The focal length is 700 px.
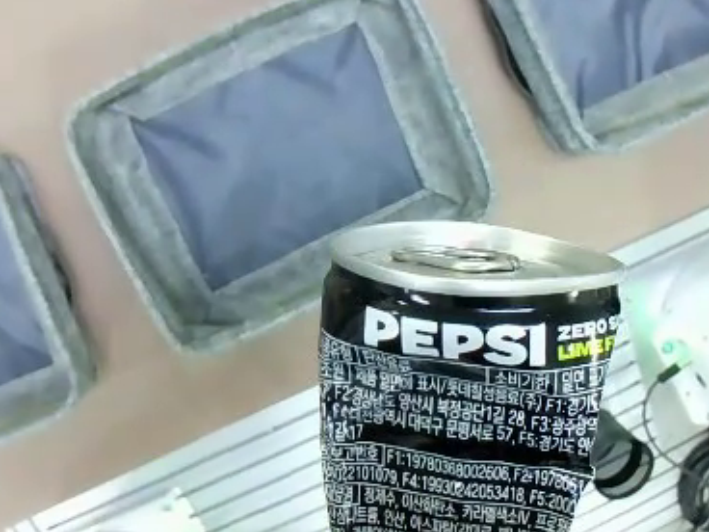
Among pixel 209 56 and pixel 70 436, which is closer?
pixel 209 56

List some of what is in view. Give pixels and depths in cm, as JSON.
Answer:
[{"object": "crushed black-silver can", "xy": [467, 444], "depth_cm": 10.0}]

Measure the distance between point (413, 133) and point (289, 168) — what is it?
0.358ft

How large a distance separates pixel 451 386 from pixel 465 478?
1.5 centimetres

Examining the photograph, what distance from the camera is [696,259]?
2.614ft

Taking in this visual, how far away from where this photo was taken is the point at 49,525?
769mm

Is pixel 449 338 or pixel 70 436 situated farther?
pixel 70 436

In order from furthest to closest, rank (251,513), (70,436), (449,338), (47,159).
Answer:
1. (251,513)
2. (70,436)
3. (47,159)
4. (449,338)

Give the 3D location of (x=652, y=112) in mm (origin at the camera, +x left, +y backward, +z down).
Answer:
(-274, -600, -148)

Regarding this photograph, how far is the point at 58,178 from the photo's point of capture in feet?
1.871

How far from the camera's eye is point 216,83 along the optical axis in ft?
1.857

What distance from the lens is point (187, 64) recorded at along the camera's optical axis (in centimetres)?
54.8

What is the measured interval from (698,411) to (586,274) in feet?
2.796

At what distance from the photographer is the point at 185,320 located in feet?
1.870

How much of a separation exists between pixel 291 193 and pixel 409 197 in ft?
0.334

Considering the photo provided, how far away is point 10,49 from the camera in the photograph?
54.3 centimetres

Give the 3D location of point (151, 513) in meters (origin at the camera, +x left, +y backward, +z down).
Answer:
(0.248, -0.778, 0.292)

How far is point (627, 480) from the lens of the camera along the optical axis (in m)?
0.769
